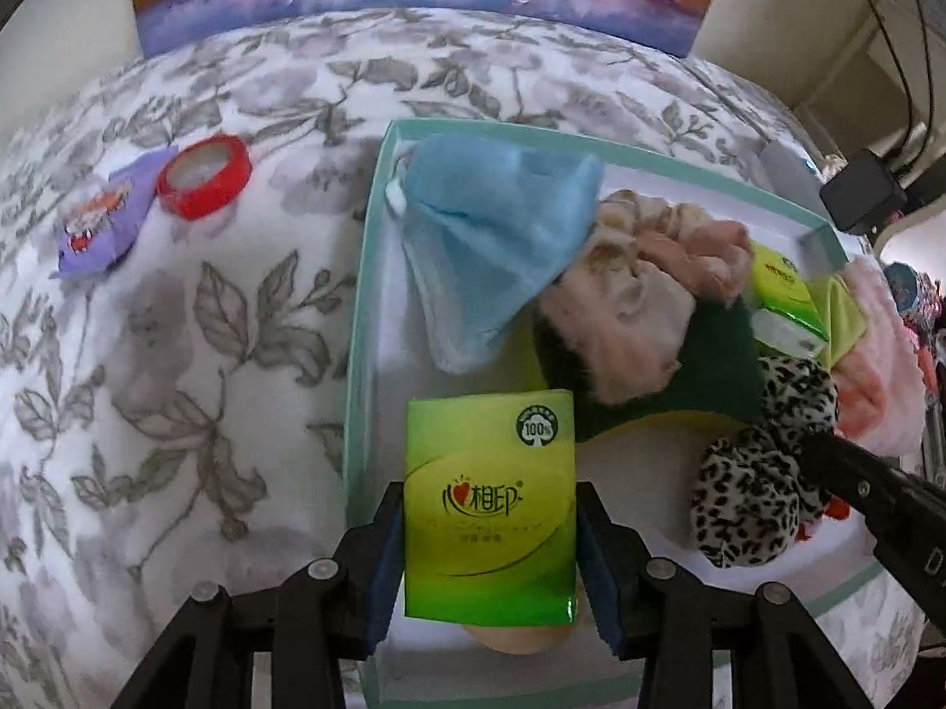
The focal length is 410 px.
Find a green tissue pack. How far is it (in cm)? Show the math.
Pixel: (490, 467)
Edges: (404, 508), (575, 508)
Size in pixels = 575 − 404 = 171 px
Actual size ≈ 4.5 cm
Distance from the camera = focal length × actual size ÷ size in pixels = 410 × 4.5 ÷ 171 = 10.8 cm
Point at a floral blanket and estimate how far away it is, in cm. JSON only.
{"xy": [153, 416], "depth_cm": 12.7}
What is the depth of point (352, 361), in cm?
11.8
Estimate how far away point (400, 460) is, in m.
0.14
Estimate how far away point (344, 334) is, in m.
0.15
